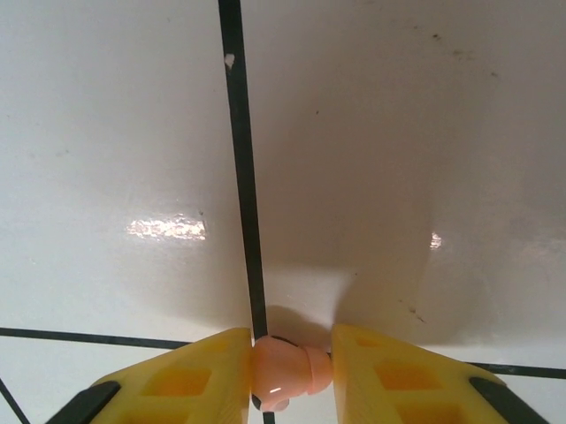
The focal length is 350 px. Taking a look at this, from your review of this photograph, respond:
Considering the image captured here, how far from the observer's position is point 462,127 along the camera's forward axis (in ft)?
0.210

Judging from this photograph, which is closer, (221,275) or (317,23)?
(317,23)

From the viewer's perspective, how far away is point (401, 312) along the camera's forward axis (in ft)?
0.287

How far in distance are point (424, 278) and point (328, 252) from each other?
0.024m

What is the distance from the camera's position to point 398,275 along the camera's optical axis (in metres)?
0.082

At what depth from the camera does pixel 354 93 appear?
0.063 meters

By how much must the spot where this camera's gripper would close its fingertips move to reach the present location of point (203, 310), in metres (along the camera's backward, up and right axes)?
(-0.003, 0.008, -0.024)

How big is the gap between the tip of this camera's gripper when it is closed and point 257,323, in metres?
0.010

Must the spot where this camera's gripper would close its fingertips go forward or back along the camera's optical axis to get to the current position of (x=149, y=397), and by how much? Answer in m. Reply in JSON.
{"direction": "back", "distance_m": 0.034}

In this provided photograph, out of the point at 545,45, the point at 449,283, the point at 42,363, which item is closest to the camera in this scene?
the point at 545,45

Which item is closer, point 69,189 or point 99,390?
point 99,390

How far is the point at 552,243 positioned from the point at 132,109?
0.092 m

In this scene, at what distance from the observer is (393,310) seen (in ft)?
0.287

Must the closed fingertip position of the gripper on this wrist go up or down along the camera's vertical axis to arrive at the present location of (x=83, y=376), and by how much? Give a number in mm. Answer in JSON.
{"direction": "down", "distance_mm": 21}

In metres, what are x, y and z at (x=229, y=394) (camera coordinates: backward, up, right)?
(-0.063, -0.033, -0.010)

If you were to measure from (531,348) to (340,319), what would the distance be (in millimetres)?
49

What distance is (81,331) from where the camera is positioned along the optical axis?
107mm

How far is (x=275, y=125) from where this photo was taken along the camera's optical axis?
68 millimetres

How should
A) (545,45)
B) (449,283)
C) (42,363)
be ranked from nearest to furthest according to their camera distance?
(545,45) → (449,283) → (42,363)

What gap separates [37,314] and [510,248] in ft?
0.426

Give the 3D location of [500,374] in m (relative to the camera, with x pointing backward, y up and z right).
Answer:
(-0.094, -0.043, 0.059)

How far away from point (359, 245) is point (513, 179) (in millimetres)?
33

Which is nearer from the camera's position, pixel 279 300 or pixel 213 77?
pixel 213 77

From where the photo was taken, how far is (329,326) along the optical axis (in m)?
0.093

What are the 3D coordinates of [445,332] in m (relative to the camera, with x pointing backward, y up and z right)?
(-0.089, -0.030, 0.042)

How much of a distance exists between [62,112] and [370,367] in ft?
0.266

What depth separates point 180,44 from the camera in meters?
0.063
